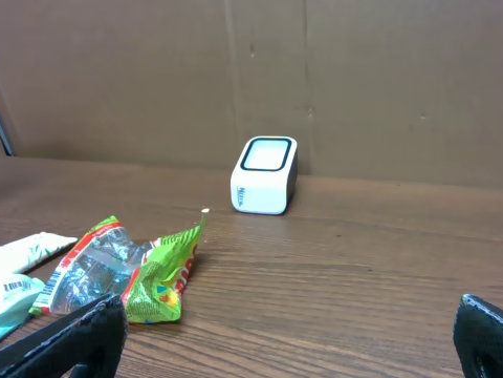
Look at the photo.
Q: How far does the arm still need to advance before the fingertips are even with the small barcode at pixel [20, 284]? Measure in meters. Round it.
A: ~0.20 m.
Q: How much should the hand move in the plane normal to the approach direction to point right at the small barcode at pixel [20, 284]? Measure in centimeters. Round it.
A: Left by 28 cm, then down by 16 cm.
